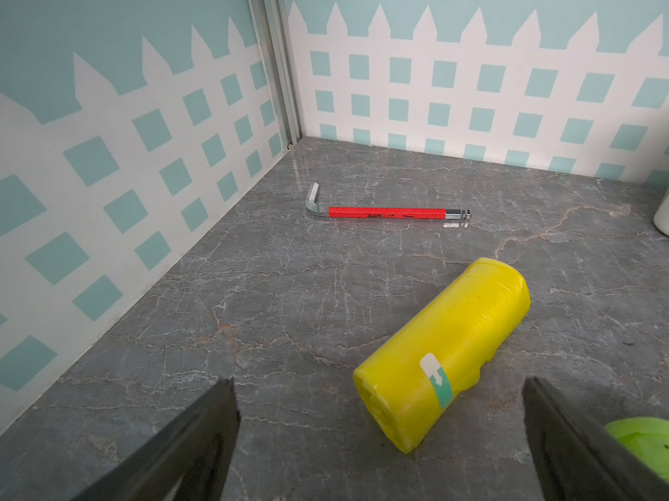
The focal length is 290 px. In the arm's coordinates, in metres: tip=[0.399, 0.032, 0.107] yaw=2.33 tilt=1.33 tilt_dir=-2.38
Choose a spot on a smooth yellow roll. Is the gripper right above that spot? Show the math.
Smooth yellow roll: at (425, 365)
Where the gripper would land: (378, 479)
Gap right in the image ~ 0.027 m
Gap up in the image ~ 0.039 m
Image right, in the arm's axes = (cos(yaw), sin(yaw)) = (cos(2.33), sin(2.33)) = (-0.688, 0.725)
Image up, in the arm's axes = (-sin(yaw), cos(yaw)) = (-0.725, -0.688)
Move = gap right * image right + gap up * image up = 0.027 * (-0.688, 0.725) + 0.039 * (-0.725, -0.688) = (-0.047, -0.007) m
Goal = tip + move = (0.399, 0.032) + (-0.047, -0.007) = (0.352, 0.025) m
Length of the move = sqrt((-0.047)**2 + (-0.007)**2) = 0.048 m
Lined up (within 0.02 m)? 0.048 >= 0.02, so no
